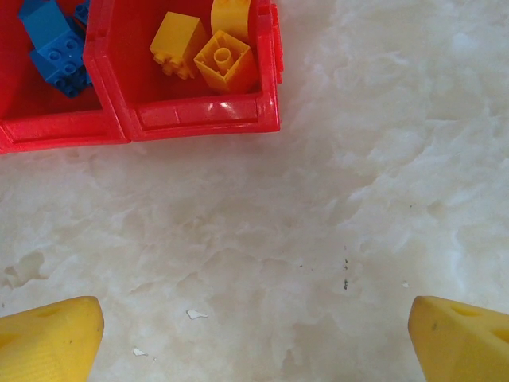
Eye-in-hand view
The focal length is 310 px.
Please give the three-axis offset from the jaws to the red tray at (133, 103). left by 9.1 cm / up by 3.2 cm / forward by 17.2 cm
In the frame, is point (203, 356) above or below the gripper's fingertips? below
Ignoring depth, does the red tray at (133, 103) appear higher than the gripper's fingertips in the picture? yes
